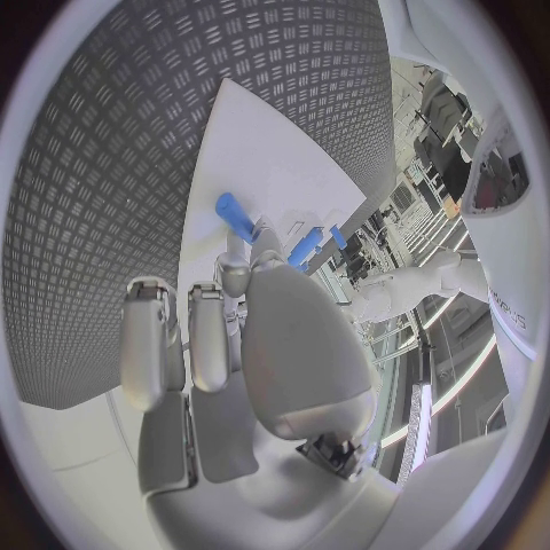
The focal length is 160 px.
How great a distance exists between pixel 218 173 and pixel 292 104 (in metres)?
0.058

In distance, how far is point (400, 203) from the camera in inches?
70.99

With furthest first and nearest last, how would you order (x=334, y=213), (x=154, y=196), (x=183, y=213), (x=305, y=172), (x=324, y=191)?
(x=334, y=213) → (x=324, y=191) → (x=305, y=172) → (x=183, y=213) → (x=154, y=196)

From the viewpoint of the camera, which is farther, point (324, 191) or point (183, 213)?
point (324, 191)

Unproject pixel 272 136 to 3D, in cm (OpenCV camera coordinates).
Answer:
(0.2, -6.9, 8.3)

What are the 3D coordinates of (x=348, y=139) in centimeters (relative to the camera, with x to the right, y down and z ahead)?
(8.0, -10.9, 12.1)

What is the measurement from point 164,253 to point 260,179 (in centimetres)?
8.7

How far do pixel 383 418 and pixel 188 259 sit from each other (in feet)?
8.193

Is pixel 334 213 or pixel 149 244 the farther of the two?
pixel 334 213

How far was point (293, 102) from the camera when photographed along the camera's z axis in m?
0.071

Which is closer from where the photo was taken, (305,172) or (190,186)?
(190,186)

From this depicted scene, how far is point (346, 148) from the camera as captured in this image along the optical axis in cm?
13.1

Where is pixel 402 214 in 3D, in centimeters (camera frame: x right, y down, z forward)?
(213.4, -76.0, 185.7)

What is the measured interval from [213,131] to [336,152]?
0.124 metres

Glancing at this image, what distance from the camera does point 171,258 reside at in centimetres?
11.3

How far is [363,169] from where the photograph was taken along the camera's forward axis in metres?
0.189

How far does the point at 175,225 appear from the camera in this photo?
0.307ft

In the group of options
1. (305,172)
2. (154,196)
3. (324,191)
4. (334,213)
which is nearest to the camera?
(154,196)

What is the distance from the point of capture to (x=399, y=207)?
1857 mm

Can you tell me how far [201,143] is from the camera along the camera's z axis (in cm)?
6.5

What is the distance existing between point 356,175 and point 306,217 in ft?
0.338

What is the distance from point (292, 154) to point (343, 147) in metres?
0.070

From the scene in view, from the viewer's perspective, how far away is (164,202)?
2.98 inches
